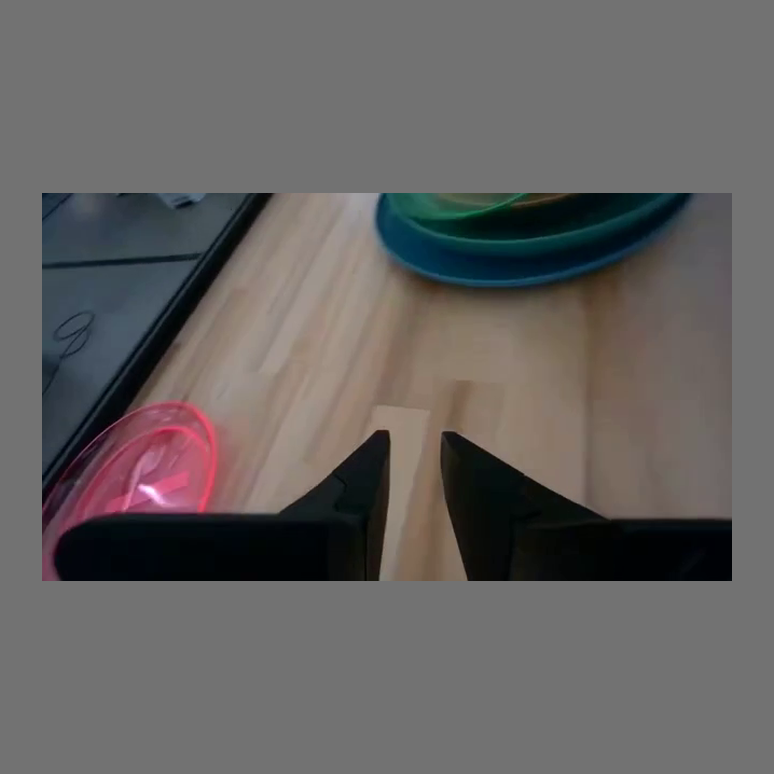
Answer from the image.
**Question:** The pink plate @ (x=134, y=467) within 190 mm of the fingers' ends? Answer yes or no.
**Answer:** No

